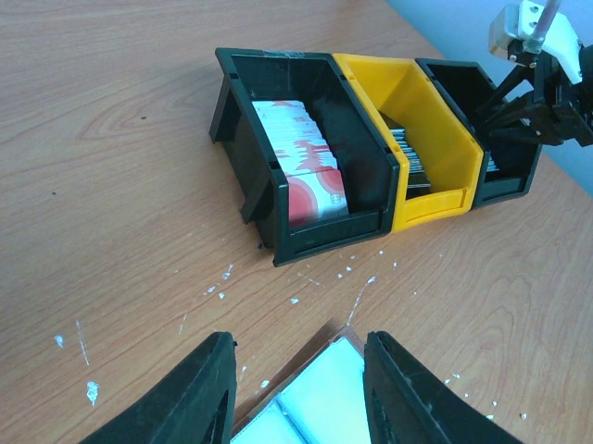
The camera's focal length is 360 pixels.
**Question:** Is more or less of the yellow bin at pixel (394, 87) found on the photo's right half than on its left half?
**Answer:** More

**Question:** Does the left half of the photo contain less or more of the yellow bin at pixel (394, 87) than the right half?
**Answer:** Less

